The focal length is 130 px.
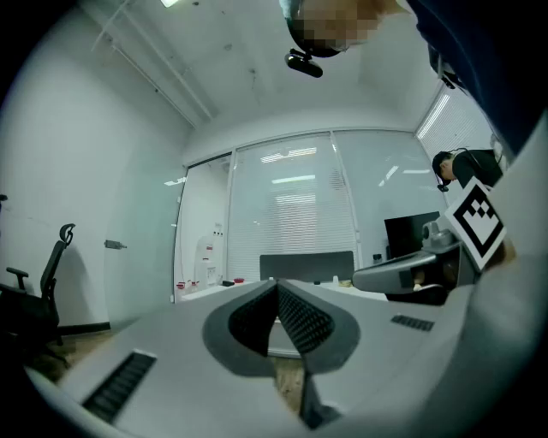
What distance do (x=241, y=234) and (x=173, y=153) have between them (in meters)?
1.79

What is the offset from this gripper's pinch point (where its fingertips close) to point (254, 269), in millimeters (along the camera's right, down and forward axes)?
(-203, 414, 1048)

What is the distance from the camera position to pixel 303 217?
46.09 inches

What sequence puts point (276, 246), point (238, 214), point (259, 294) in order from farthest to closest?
1. point (238, 214)
2. point (276, 246)
3. point (259, 294)

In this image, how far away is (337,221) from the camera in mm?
1086

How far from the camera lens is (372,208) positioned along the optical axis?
3.365 feet

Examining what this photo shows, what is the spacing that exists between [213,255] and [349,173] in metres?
2.63

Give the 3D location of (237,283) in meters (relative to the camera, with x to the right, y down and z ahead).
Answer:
(-0.336, 0.564, 1.055)

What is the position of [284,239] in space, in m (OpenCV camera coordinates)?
(0.083, 0.180, 1.162)

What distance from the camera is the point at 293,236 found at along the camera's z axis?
45.29 inches

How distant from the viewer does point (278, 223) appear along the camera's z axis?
121.6 cm

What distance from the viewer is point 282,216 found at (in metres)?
1.22

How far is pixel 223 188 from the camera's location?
238.7cm

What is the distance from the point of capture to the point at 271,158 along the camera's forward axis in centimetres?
143.8

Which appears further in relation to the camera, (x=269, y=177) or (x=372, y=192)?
(x=269, y=177)

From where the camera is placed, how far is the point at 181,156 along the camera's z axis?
176.0cm

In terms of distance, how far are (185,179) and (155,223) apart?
2.939 ft

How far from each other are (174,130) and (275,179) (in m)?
2.02

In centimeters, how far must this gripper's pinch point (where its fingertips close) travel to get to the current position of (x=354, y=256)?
110.7

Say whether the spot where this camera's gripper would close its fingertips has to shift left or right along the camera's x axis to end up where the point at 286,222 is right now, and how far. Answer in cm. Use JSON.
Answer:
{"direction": "right", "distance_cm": 9.3}

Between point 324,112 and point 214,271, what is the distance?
3248 millimetres

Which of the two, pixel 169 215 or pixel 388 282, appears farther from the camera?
pixel 169 215

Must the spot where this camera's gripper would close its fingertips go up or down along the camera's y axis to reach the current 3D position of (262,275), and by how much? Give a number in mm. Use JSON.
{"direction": "down", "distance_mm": 442}

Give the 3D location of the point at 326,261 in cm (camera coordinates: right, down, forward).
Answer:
(41.8, 33.8, 99.1)

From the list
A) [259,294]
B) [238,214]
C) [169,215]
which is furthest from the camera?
[169,215]

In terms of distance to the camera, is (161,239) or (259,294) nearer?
(259,294)

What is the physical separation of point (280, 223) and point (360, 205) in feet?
2.50
